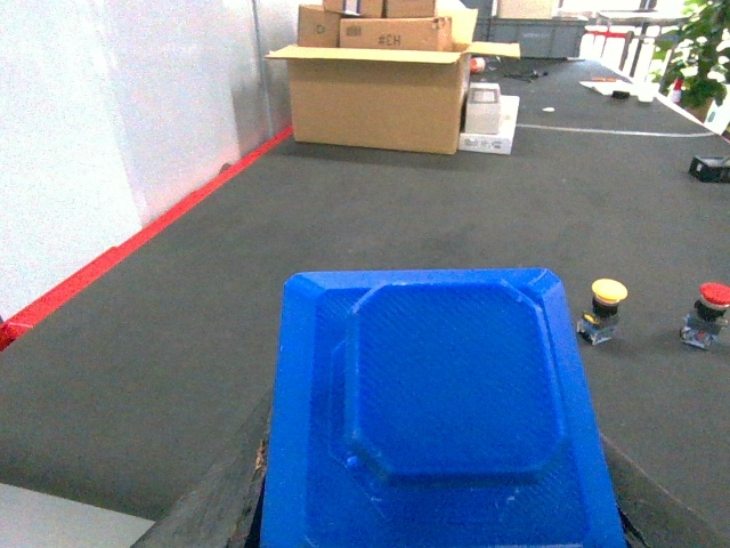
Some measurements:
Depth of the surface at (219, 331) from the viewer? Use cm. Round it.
62 centimeters
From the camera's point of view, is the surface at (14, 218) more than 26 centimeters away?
yes
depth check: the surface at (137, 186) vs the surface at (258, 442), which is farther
the surface at (137, 186)
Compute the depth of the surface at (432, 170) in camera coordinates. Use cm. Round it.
114 centimeters
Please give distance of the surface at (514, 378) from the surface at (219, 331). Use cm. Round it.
61 centimeters
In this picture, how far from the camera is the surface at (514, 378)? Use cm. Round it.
7 centimeters
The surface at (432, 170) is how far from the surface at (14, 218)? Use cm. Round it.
84 centimeters
